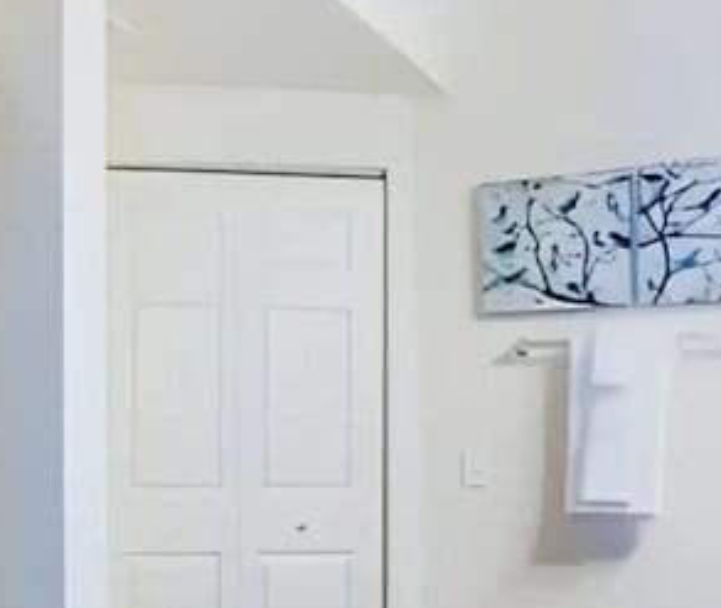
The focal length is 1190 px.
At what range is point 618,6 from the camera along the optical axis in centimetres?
323

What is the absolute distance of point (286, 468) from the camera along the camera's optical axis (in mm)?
3439

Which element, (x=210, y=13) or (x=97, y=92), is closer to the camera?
(x=97, y=92)

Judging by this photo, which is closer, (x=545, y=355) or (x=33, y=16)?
(x=33, y=16)

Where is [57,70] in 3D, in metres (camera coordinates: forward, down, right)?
(2.09, -0.40, -0.53)

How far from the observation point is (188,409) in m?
3.42

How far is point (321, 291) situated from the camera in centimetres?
349

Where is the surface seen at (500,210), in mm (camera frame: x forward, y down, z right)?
(3311, -255, 386)

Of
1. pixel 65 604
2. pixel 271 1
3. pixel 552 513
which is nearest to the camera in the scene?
pixel 65 604

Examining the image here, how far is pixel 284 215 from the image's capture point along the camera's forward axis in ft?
11.4

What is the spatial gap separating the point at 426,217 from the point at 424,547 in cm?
95

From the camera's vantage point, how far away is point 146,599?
3.36 meters

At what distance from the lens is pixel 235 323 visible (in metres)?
3.46

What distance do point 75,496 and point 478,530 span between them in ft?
5.09

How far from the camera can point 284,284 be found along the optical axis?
3478mm

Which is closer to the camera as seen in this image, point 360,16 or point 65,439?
point 65,439

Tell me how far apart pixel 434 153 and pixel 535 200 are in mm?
350

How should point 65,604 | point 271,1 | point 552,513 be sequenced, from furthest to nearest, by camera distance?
point 552,513 → point 271,1 → point 65,604

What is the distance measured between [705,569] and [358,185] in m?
1.45

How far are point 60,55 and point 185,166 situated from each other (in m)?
1.34

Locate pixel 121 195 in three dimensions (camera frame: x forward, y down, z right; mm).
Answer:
(3424, -307, -685)

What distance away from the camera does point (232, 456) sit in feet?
11.2

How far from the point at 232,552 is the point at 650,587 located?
1.18 metres
